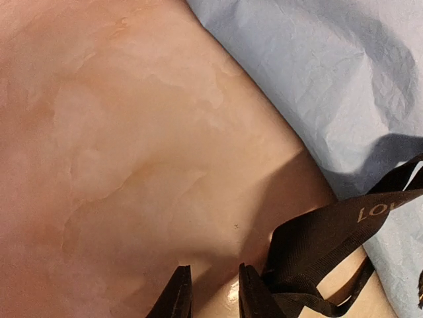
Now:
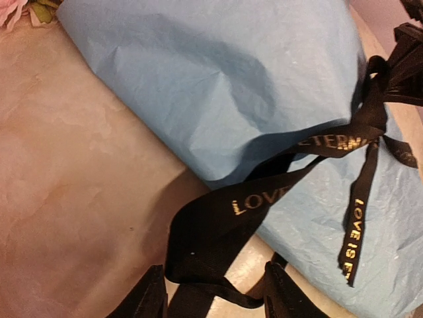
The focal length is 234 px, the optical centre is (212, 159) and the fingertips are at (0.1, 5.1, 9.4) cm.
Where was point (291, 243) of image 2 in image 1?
[393, 258]
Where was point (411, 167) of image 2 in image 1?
out of view
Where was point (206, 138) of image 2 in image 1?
[342, 129]
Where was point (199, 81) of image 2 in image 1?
[342, 59]
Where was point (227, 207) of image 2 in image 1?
[352, 214]
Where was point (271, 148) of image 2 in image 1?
[395, 151]
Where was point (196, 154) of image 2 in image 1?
[331, 147]
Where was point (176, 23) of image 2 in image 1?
out of view
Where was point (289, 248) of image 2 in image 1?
[389, 263]
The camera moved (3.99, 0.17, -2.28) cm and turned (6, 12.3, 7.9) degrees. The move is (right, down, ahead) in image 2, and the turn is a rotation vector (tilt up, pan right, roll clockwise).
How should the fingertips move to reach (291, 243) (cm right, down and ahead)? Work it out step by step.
Same point in image 1: (393, 258)
Lens distortion: too large to triangulate
Depth ≈ 14.0 cm
Right of the camera ≈ 5.2 cm
Down from the camera ≈ 5.5 cm
From the fingertips = (right, down, depth) - fingertips = (5.2, 5.5, 14.0) - (0.1, 5.1, 9.4) = (5.1, 0.4, 4.6) cm
Would the fingertips close on that exact spot? no
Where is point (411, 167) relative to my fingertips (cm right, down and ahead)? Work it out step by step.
Same point in image 1: out of view, so can't triangulate
Depth ≈ 17.8 cm
Right of the camera ≈ 20.4 cm
Down from the camera ≈ 0.8 cm
From the fingertips = (right, down, depth) - fingertips = (20.4, 0.8, 17.8) - (0.1, 5.1, 9.4) = (20.3, -4.3, 8.4) cm
Would the fingertips close on that exact spot? no
